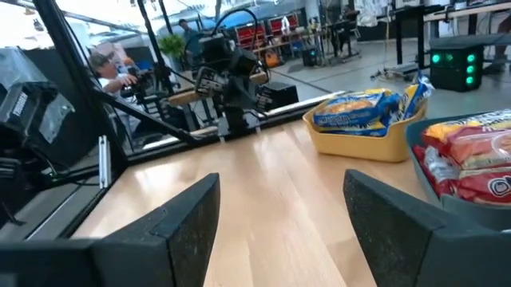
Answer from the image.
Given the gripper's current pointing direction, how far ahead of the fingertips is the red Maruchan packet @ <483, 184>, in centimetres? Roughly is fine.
about 9 cm
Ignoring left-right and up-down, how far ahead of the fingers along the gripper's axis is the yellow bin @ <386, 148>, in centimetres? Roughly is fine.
about 30 cm
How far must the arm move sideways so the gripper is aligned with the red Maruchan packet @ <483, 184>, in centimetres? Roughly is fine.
right 18 cm
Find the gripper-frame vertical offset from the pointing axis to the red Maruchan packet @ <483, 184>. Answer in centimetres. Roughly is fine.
down 5 cm
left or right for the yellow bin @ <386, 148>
right
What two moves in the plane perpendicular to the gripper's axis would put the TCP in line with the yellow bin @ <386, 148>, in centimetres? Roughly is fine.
right 21 cm / down 10 cm
